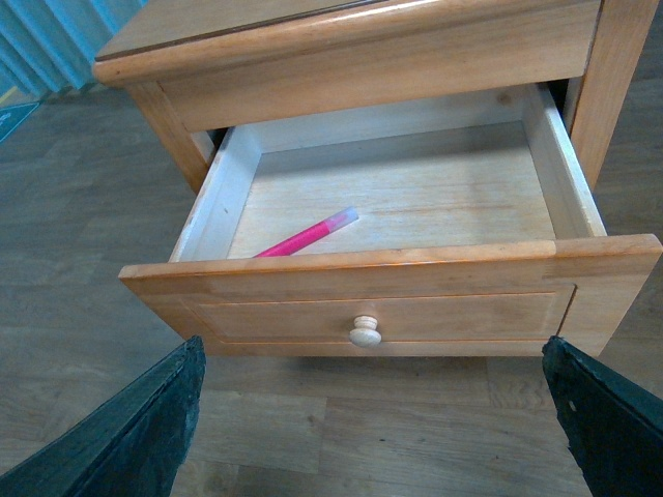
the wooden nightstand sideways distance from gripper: Right 15cm
